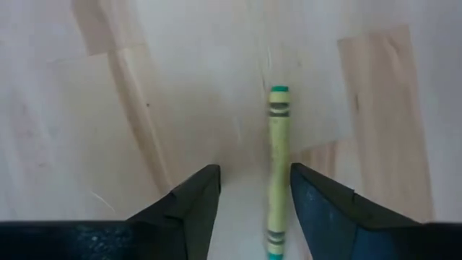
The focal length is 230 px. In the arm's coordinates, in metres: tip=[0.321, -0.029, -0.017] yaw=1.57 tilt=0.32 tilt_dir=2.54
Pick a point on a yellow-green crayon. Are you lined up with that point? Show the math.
Yellow-green crayon: at (276, 162)
Spot straight below the gripper: (254, 173)
Gap right in the picture ≈ 0.008 m
Gap up in the picture ≈ 0.006 m
Picture right, in the arm's axes = (cos(yaw), sin(yaw)) = (cos(1.57), sin(1.57)) = (0.001, 1.000)
Picture up, in the arm's axes = (-sin(yaw), cos(yaw)) = (-1.000, 0.001)
Move = gap right × picture right + gap up × picture up = 0.008 × (0.001, 1.000) + 0.006 × (-1.000, 0.001) = (-0.006, 0.008) m
Goal = tip + move = (0.321, -0.029) + (-0.006, 0.008) = (0.315, -0.021) m
Length of the move = √((-0.006)² + 0.008²) = 0.010 m
Lined up (within 0.02 m)? 0.010 < 0.02, so yes
